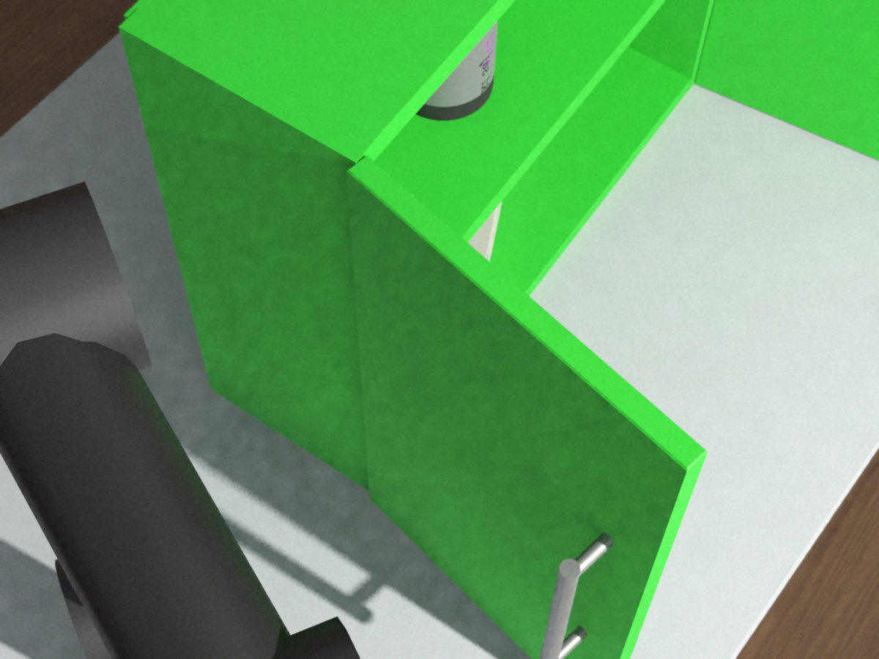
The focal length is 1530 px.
From where the picture was taken, the surface at (x=717, y=436) is about 113.2 centimeters away.
From the lens, the surface at (x=722, y=572) is about 107.8 centimeters away.
Comparing the surface at (x=332, y=531) and the surface at (x=64, y=260), the more distant object is the surface at (x=332, y=531).
